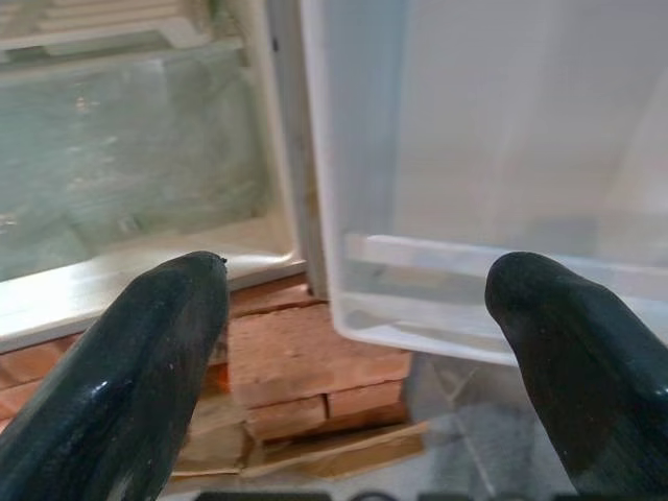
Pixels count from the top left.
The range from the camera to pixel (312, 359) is 484 millimeters.
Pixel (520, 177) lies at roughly 314 millimeters from the camera.
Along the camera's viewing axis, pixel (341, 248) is 318 millimeters out.
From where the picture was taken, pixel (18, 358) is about 505 millimeters away.
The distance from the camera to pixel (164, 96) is 426 millimeters.
